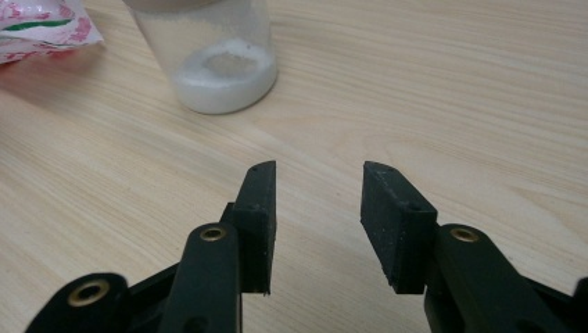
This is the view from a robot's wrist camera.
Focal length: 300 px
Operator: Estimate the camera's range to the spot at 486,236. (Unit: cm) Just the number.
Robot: 6.8
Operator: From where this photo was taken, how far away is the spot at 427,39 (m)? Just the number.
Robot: 0.238
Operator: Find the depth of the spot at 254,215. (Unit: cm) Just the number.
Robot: 7.2
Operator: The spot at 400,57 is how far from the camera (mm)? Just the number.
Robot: 229
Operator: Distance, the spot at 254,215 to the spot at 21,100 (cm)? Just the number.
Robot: 28.2
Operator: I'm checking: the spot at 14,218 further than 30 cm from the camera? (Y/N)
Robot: N
